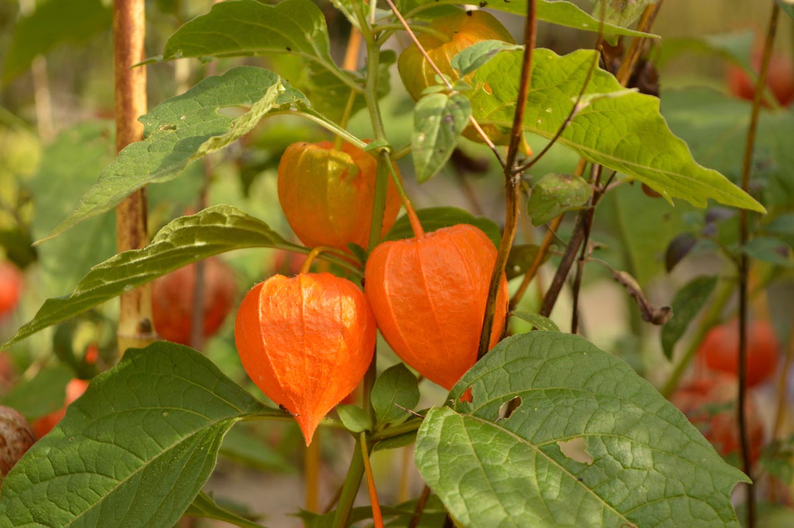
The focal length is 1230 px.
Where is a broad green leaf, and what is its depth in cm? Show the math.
Pixel: (602, 124)
Endpoints: (485, 65), (763, 210)
Span in pixels = √((763 − 485)² + (210 − 65)²) = 314 px
Actual span ≈ 10.0 cm
Distance = focal length × actual span ÷ span in pixels = 1230 × 10.0 ÷ 314 = 39.2 cm
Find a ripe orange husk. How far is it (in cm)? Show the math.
Pixel: (306, 341)
Endpoints: (298, 274), (310, 441)
Span in pixels = √((310 − 298)² + (441 − 274)²) = 167 px
Actual span ≈ 5.4 cm
Distance = focal length × actual span ÷ span in pixels = 1230 × 5.4 ÷ 167 = 39.8 cm
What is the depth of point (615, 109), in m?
0.386
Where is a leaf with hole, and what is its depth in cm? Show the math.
Pixel: (184, 135)
Endpoints: (39, 241), (277, 76)
Span in pixels = √((277 − 39)² + (241 − 76)²) = 290 px
Actual span ≈ 9.0 cm
Distance = focal length × actual span ÷ span in pixels = 1230 × 9.0 ÷ 290 = 38.2 cm
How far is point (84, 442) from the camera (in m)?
0.427
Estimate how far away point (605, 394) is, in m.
0.383
